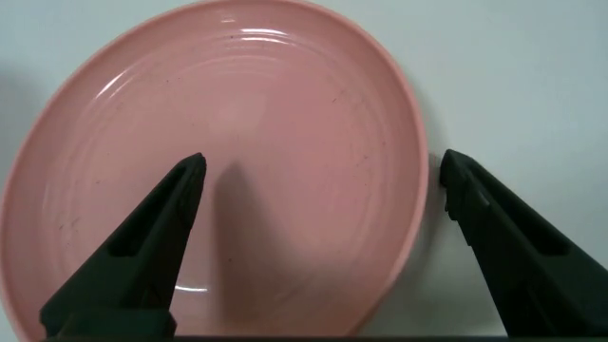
Question: What distance separates the spot at pixel [511, 133] from the camera?
Answer: 11.0 cm

Question: Compared with the plate at [266, 123], is the spot at pixel [171, 200] closer to the camera?
Answer: Yes

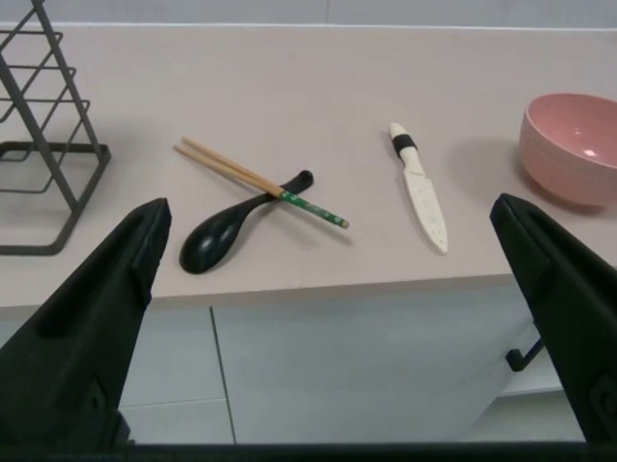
Question: What distance separates the chopsticks at [261, 181] from the camera?
Answer: 40.1 cm

Question: Compared with the spot at pixel [309, 402], is the black spoon at [232, 230] closer to the camera?
Answer: Yes

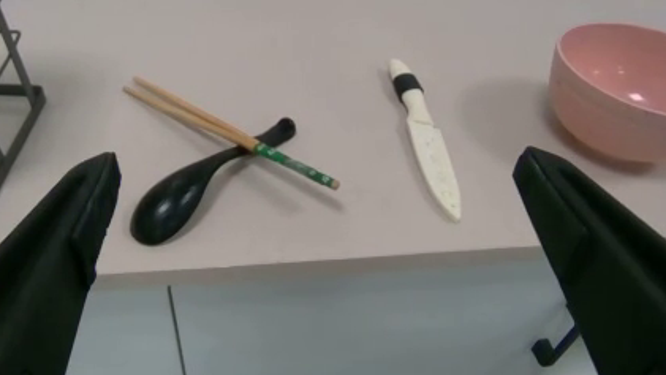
Question: What distance separates the spot at pixel [396, 304] from the camera?
Answer: 42.4 cm

Question: Compared with the spot at pixel [568, 147], is the spoon at [190, 193] closer to the camera?
Answer: Yes

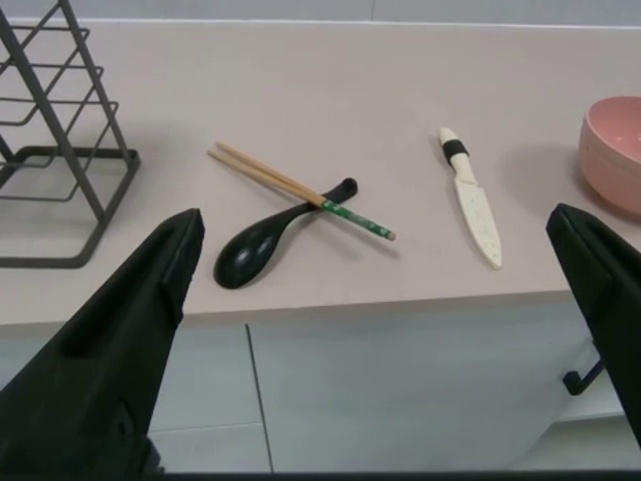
Question: What distance separates the spot at pixel [625, 327] from the camera?
Answer: 9.0 cm

Question: Compared with the white knife at [473, 210], is the spot at pixel [447, 48] closer to the camera?
Answer: No

